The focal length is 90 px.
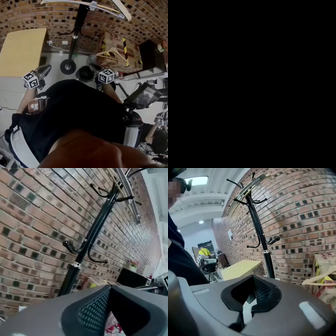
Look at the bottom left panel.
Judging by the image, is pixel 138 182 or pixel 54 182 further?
pixel 138 182

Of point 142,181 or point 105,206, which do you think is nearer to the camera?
point 105,206

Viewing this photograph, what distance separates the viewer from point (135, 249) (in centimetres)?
132.1

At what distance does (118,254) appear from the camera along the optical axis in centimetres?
106.4

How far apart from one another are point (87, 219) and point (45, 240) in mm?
363

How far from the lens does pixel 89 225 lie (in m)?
0.72

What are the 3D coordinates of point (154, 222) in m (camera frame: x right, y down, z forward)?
(1.639, -0.682, 1.555)

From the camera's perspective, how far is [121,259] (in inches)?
45.31

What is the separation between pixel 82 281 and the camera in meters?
0.87

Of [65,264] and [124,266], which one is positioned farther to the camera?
[124,266]

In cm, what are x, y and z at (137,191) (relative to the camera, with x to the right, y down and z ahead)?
(69.4, -85.4, 89.3)

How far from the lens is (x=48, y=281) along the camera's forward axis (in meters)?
0.68

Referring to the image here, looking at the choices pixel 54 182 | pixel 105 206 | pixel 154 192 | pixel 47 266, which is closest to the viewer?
pixel 105 206

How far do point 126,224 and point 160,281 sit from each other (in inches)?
35.24

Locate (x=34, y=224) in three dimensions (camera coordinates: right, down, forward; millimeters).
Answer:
(-310, -158, 520)

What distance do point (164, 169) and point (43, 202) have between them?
75.98 inches

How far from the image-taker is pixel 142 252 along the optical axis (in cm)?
154.4

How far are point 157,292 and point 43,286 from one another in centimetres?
73.0

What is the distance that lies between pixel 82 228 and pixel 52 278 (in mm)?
458

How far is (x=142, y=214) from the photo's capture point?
3.715ft

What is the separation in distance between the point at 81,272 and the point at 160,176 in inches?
78.22

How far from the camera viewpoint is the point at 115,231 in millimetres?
916

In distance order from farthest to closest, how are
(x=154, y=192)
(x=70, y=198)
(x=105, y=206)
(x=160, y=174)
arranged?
(x=154, y=192)
(x=160, y=174)
(x=70, y=198)
(x=105, y=206)
